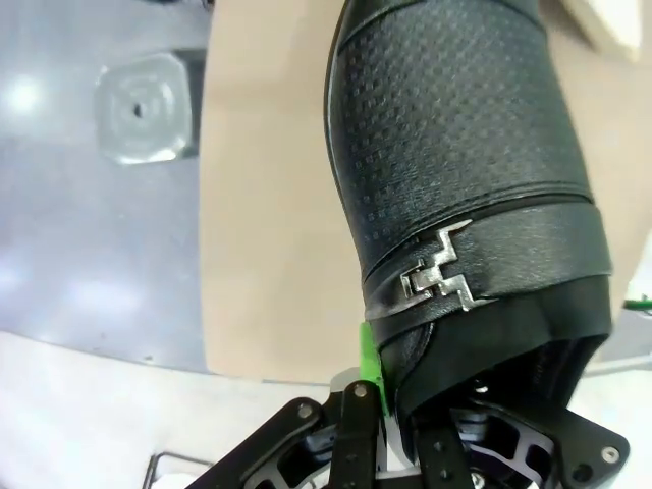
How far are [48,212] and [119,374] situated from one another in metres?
0.85

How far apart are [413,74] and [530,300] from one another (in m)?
0.07

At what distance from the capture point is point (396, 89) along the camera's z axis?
107 millimetres

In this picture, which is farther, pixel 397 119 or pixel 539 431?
pixel 397 119

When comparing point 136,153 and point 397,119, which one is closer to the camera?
point 397,119

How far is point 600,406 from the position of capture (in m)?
1.48

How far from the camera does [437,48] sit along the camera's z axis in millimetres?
99

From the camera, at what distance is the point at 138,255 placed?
1304 mm

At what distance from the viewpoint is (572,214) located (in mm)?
89

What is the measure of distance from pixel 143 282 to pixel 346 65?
1454 millimetres

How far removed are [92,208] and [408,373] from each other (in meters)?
1.46

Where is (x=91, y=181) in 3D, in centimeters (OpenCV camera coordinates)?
(-88.3, -25.7, 117.2)

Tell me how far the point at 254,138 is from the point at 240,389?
1.52 meters

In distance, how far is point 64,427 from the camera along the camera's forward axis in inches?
67.02

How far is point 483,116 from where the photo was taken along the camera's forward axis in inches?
3.80

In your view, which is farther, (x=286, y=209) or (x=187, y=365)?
(x=187, y=365)

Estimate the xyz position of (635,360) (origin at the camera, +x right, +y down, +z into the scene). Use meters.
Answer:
(1.921, 0.683, 1.655)

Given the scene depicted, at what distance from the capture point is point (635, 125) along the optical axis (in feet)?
1.09

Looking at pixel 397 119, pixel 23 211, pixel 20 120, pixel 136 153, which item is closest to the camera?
pixel 397 119

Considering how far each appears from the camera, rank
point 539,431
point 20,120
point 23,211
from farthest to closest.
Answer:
point 23,211 → point 20,120 → point 539,431

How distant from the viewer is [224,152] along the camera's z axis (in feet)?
1.07

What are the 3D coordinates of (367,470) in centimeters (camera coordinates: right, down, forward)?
(0.9, 5.1, 7.6)

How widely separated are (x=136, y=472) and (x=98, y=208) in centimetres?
177.8
